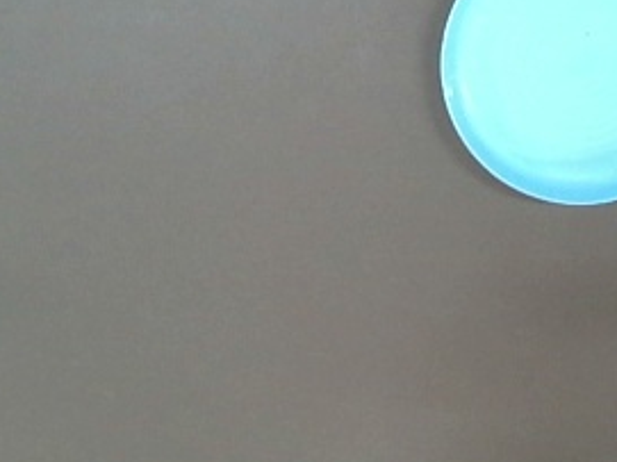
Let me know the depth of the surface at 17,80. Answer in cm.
65.1
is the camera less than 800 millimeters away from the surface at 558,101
yep
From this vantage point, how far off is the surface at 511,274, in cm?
61.1
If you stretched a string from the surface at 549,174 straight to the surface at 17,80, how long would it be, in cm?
37.9
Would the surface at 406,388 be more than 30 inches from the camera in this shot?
nope
